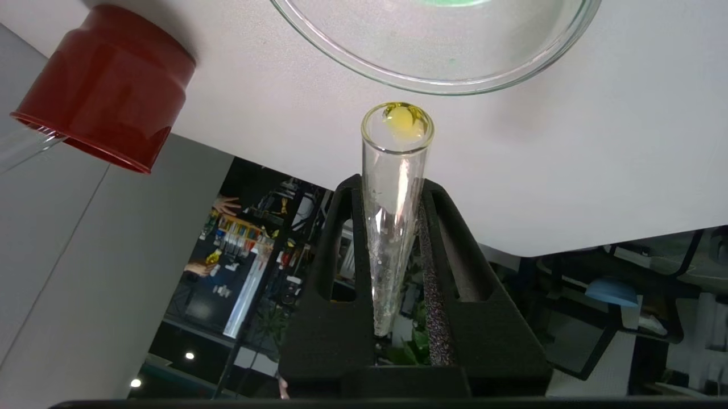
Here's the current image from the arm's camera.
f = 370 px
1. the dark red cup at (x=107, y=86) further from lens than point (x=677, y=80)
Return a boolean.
true
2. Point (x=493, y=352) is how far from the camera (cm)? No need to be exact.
Point (x=493, y=352) sits about 7 cm away.
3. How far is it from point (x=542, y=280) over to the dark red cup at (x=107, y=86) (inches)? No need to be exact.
Looks like 82 in.
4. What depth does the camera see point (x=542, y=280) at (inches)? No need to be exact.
Somewhere near 76 in.
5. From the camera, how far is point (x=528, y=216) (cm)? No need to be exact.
Looks like 33 cm.
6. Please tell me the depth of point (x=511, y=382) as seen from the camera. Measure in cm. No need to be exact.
About 7 cm.
